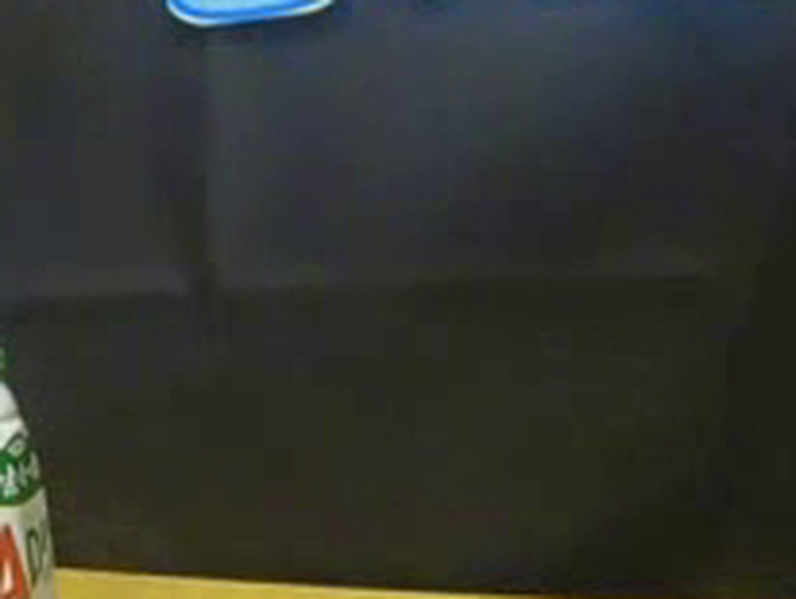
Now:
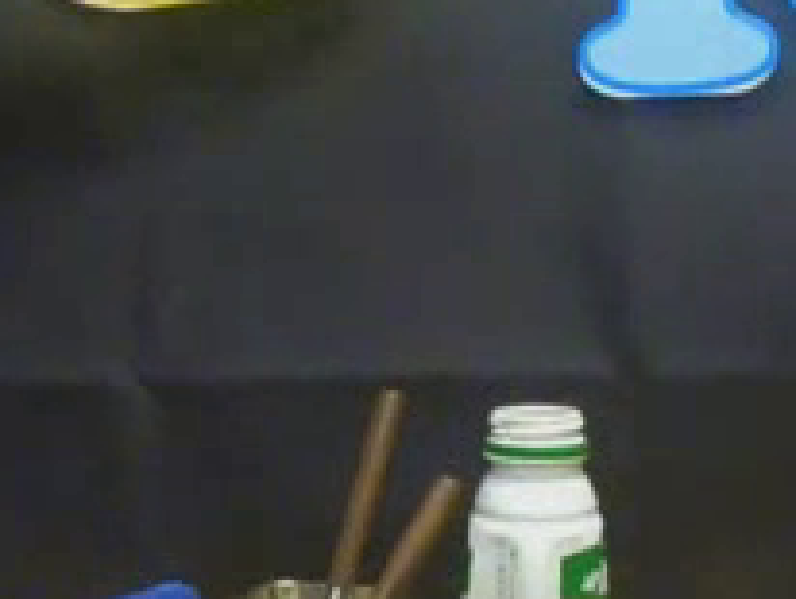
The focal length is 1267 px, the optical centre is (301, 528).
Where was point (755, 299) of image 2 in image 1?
[329, 216]
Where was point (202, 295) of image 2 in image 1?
out of view
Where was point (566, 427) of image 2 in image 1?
out of view
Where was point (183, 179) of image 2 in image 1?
out of view
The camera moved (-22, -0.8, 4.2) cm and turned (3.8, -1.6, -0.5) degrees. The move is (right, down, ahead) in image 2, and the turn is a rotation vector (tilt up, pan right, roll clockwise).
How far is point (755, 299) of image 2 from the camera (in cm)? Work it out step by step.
Same point in image 1: (329, 216)
Lens distortion: too large to triangulate
Estimated depth ≈ 67.7 cm
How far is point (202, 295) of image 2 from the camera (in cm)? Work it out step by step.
Same point in image 1: out of view, so can't triangulate
Estimated depth ≈ 78.4 cm
